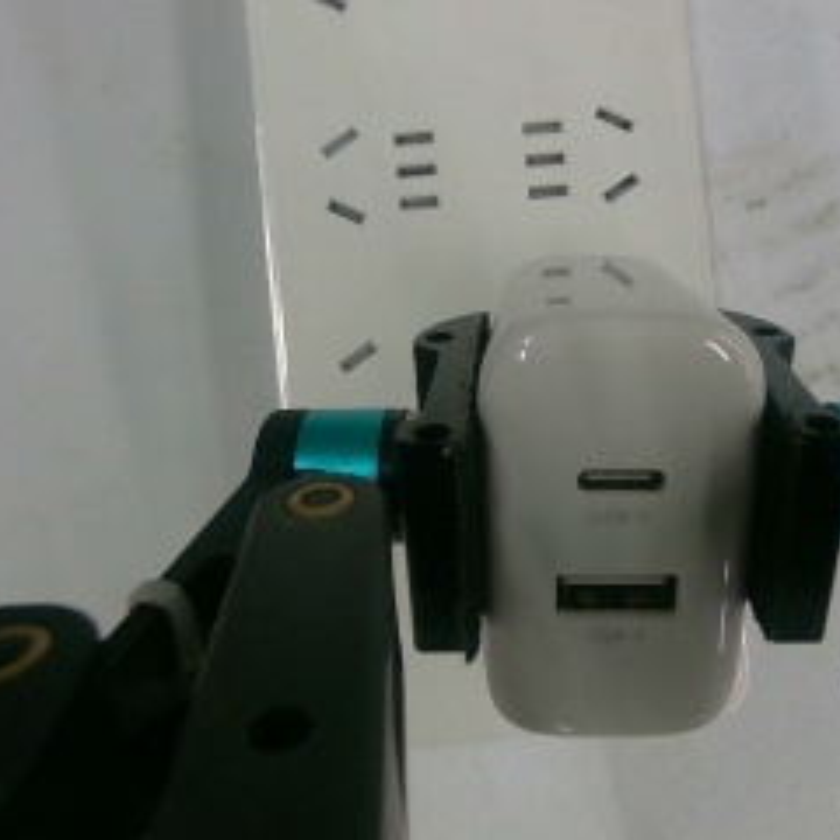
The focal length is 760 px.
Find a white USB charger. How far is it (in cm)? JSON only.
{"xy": [610, 509], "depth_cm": 8.9}
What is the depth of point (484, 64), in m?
0.148
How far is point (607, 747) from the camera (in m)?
0.176
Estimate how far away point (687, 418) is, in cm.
8.7
